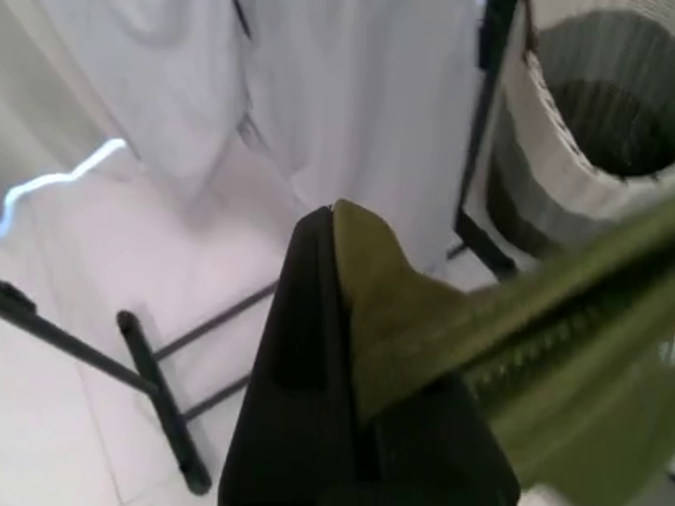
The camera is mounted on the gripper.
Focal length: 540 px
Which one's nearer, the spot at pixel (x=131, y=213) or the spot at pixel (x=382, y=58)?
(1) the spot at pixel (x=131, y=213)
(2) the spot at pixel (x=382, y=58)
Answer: 2
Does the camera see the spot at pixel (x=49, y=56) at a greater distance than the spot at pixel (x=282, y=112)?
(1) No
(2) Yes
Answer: 2
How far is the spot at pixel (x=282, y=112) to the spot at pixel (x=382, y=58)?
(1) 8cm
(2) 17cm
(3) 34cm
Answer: 2
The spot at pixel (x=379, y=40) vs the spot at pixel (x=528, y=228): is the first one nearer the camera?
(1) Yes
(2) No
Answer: 1
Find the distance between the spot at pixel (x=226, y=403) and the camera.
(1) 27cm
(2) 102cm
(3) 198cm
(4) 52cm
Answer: 2
